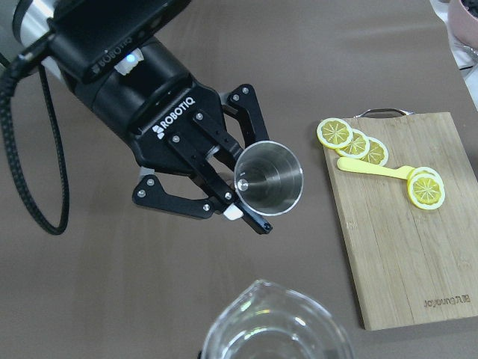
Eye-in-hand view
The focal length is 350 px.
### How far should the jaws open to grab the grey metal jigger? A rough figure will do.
It measures about 49 mm.

